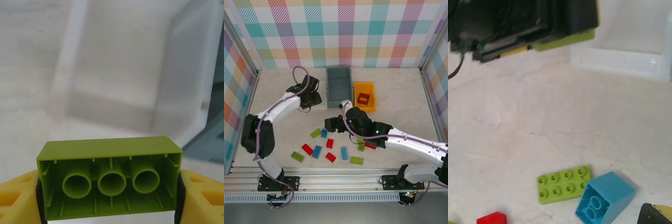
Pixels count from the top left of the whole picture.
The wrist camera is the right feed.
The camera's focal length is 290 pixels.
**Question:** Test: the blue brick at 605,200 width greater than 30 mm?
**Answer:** yep

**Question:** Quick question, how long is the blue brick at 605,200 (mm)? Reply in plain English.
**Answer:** From one end to the other, the blue brick at 605,200 is roughly 62 mm.

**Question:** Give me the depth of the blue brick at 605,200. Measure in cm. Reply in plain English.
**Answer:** In camera coordinates, the blue brick at 605,200 has a depth of 27.6 cm.

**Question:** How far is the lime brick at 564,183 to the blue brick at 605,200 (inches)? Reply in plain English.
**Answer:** Straight-line distance, the lime brick at 564,183 to the blue brick at 605,200: 2.3 in.

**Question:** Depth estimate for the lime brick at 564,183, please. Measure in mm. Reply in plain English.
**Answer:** In this image, the depth of the lime brick at 564,183 is roughly 324 mm.

